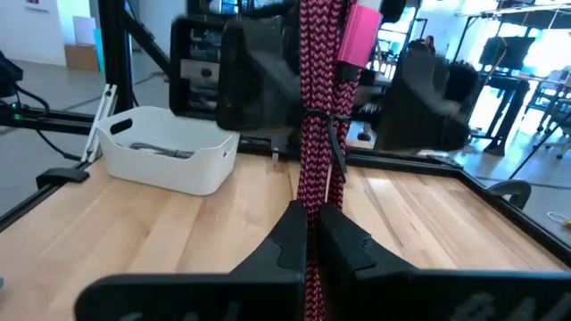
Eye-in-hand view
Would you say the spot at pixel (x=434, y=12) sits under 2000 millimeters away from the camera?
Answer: no
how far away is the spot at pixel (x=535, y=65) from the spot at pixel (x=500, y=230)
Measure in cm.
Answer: It's about 458.4 centimeters.
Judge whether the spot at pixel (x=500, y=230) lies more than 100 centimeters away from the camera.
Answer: no
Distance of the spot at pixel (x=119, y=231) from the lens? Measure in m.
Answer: Around 0.341 meters.
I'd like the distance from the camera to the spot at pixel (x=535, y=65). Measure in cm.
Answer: Somewhere near 371.9 centimeters.
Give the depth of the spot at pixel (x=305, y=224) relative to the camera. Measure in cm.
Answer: Estimated at 8.5 centimeters.
